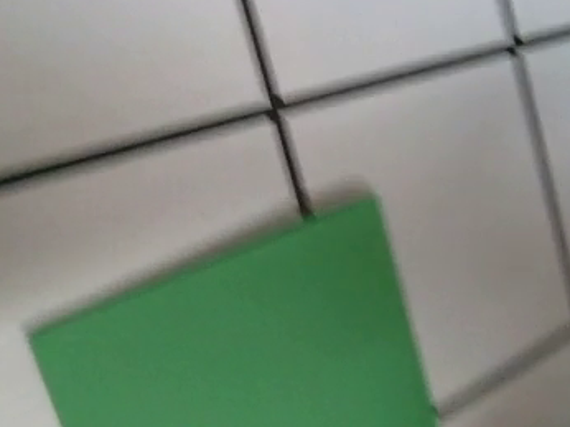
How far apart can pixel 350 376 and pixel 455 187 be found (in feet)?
0.225

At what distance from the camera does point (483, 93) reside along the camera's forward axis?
0.216m

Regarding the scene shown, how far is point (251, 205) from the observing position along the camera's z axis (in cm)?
16.7

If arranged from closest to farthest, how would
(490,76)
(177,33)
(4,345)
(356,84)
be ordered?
(4,345), (177,33), (356,84), (490,76)

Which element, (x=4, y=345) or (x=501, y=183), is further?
(x=501, y=183)

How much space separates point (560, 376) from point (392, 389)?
7.6 cm

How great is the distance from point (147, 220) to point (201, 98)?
3.4cm

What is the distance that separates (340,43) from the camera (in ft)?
0.608

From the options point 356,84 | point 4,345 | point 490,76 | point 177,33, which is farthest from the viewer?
point 490,76

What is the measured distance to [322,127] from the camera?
0.592 ft

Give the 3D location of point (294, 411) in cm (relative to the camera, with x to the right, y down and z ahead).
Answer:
(0.2, 5.2, 17.0)

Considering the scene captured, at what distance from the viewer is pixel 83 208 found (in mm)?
144

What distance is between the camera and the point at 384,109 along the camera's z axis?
0.193 m

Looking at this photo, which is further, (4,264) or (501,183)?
(501,183)

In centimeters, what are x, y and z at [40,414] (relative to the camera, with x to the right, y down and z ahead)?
(-5.3, 4.3, 13.6)

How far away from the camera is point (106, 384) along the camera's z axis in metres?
0.144

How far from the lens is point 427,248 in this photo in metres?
0.199

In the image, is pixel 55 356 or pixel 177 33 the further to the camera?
pixel 177 33

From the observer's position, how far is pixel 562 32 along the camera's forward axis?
0.239 metres

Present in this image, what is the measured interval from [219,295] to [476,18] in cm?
12.7

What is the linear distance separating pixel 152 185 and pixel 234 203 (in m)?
0.022

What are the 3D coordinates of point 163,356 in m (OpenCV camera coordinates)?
(-0.029, 0.034, 0.152)
